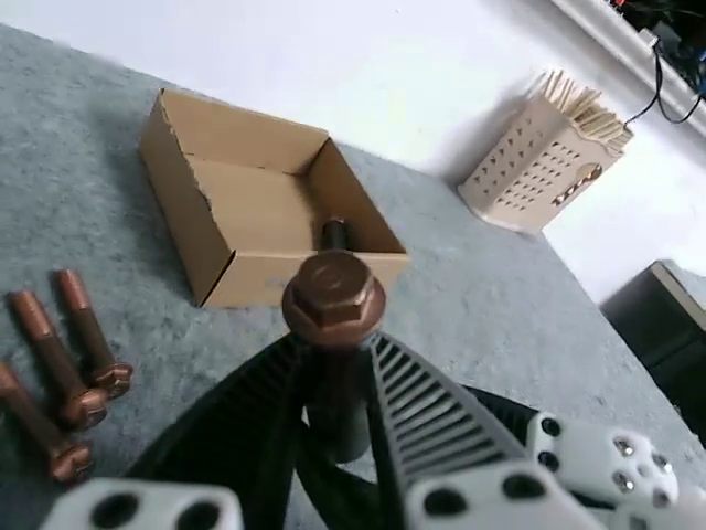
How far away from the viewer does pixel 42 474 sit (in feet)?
0.63

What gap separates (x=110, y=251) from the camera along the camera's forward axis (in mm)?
283

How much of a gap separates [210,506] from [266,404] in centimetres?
2.8

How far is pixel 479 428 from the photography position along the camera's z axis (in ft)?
0.30

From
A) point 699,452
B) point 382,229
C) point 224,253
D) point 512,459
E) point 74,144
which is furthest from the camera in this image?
point 699,452

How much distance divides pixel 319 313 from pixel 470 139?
0.61 m

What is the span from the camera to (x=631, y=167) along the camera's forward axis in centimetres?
83.6

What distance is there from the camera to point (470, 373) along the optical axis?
0.41 m

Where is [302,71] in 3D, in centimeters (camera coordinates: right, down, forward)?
(-5.0, -19.4, 49.5)

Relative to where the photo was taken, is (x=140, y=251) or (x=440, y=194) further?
(x=440, y=194)

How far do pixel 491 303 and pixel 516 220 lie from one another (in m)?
0.23

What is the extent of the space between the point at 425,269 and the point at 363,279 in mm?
383

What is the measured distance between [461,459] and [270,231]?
1.027ft

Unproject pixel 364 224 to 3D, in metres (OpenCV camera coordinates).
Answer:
(0.009, -0.034, 0.397)

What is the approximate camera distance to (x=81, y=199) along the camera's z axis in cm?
29.6

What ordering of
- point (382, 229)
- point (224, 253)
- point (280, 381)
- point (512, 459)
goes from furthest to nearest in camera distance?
point (382, 229) > point (224, 253) > point (280, 381) > point (512, 459)

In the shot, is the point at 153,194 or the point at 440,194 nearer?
the point at 153,194

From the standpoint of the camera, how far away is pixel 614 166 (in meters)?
0.81

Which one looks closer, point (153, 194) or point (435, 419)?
point (435, 419)

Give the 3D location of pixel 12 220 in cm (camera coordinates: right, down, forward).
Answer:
(-17.7, -2.4, 26.0)

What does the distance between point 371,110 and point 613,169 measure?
479 millimetres

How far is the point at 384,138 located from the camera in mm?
604

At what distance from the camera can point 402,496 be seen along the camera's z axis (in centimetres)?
7.9
